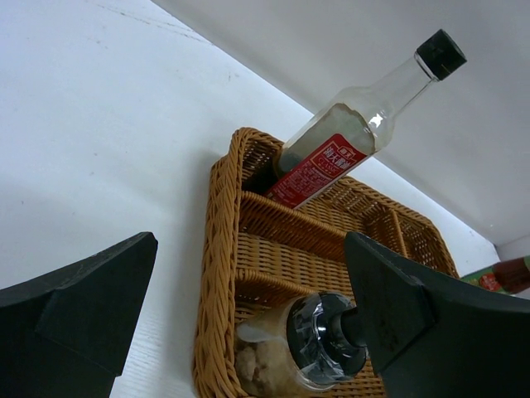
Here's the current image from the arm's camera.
range to the black cap near column 440, row 53 from gripper tips ... 20.3 centimetres
gripper advance to level with the wicker tray near column 271, row 253 ... 10.9 centimetres
the wicker tray near column 271, row 253 left-right relation to gripper ... Right
